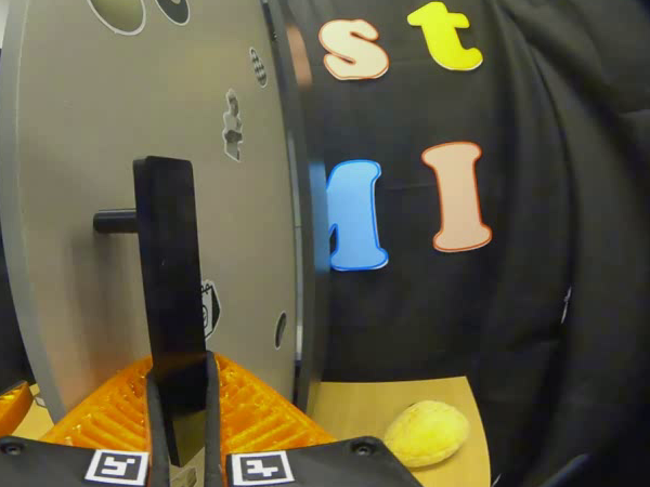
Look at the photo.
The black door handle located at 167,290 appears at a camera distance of 4 inches.
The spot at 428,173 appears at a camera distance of 34 inches.
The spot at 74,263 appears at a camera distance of 4 inches.
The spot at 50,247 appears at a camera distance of 3 inches.
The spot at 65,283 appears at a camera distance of 4 inches.
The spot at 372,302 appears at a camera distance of 36 inches.
